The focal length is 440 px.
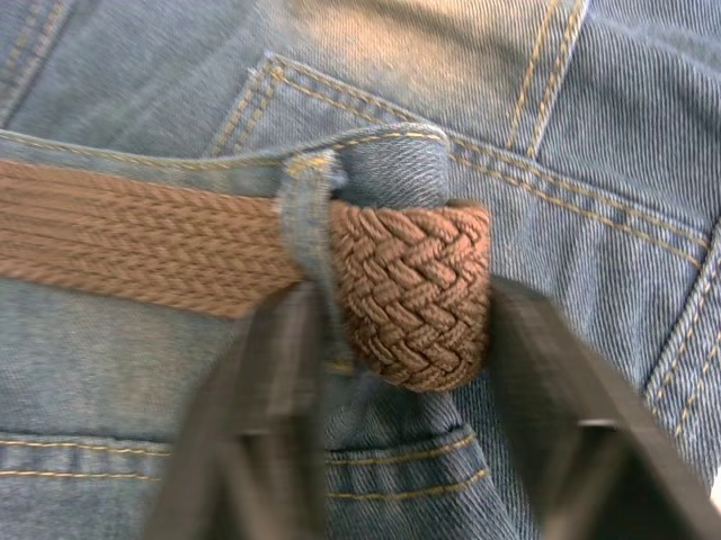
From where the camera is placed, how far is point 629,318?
0.106 metres

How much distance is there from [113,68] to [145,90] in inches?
0.60

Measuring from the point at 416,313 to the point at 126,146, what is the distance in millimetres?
101

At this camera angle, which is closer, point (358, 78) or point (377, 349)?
point (377, 349)

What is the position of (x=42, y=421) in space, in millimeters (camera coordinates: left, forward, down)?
(77, 105, 39)

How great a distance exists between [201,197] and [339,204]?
36 millimetres

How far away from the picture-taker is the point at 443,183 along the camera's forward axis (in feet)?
0.316

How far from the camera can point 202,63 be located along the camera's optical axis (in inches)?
5.24

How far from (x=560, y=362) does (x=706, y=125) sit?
96 mm

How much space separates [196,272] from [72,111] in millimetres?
78

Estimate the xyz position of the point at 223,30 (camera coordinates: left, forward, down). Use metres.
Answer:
(0.042, 0.136, -0.072)

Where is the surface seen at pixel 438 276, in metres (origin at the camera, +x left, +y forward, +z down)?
(-0.015, 0.080, 0.003)

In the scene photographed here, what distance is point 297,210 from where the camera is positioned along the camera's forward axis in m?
0.094

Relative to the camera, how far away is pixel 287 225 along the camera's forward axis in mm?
96

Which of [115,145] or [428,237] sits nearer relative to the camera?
[428,237]

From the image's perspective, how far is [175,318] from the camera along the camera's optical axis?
103mm

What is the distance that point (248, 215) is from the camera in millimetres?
102

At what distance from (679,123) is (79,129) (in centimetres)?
17.3

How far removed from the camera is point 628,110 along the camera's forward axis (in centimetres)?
12.0

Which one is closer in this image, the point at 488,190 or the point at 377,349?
the point at 377,349

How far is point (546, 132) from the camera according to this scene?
0.120 meters
